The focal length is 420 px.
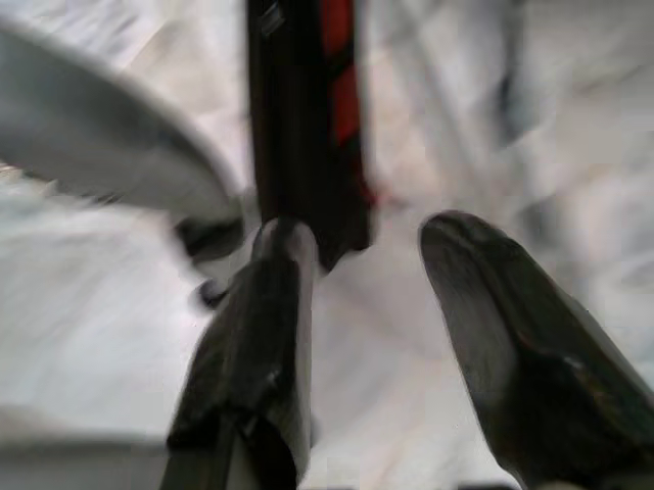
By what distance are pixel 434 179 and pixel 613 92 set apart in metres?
0.515

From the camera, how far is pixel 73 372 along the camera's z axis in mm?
801

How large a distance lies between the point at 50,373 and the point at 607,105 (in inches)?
53.39

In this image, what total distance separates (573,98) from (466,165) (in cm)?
33.9

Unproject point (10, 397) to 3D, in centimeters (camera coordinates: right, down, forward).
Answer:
(-62.3, 30.5, 80.1)

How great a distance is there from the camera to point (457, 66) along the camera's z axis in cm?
100.5

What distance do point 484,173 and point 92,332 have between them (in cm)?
88.5

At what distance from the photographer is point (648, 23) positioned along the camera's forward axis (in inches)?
41.35

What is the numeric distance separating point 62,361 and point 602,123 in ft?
4.212

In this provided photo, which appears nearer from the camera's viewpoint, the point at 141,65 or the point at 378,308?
the point at 378,308

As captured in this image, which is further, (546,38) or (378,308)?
(546,38)

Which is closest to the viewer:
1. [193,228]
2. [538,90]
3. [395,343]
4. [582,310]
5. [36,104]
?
[582,310]

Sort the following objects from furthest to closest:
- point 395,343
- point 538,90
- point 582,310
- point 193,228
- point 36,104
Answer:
point 538,90, point 395,343, point 193,228, point 36,104, point 582,310

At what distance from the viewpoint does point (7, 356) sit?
2.682 ft

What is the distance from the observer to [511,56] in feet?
3.333

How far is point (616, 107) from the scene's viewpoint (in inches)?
37.77

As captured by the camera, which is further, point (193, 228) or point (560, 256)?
point (560, 256)

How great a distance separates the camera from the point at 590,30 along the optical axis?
104.8 centimetres

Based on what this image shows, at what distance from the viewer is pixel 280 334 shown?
0.206ft

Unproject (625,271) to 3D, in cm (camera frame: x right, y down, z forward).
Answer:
(61.6, 5.9, 83.6)

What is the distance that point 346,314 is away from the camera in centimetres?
80.6

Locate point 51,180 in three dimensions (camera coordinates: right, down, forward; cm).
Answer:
(-17.6, -4.0, 25.9)

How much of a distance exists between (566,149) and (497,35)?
363mm
